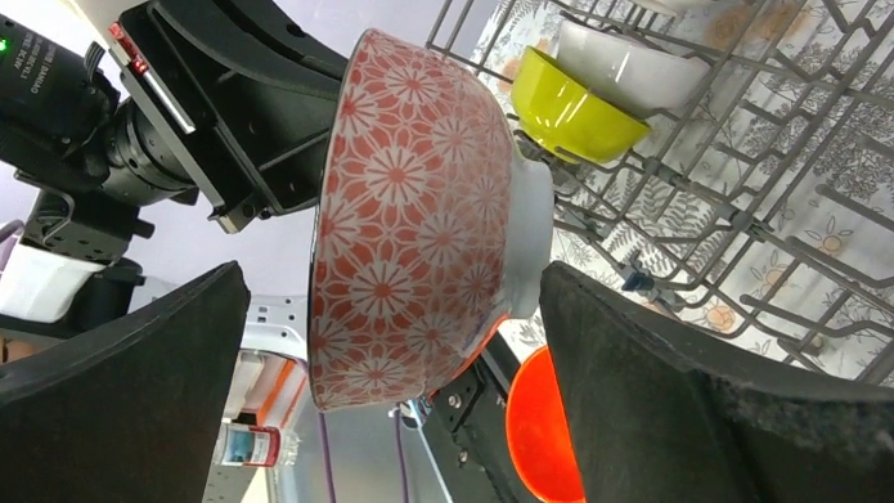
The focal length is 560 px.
The orange bowl near (x=539, y=438) is located 338 mm from the end effector's fingertips.
The lateral shift required before the jaws line up with the patterned bowl near (x=432, y=238) is 10 mm to the right.
The straight-line distance between the gripper tips and the yellow-green bowl near (x=569, y=120) is 270 mm.
The patterned bowl near (x=432, y=238) appears at a camera distance of 129 mm.
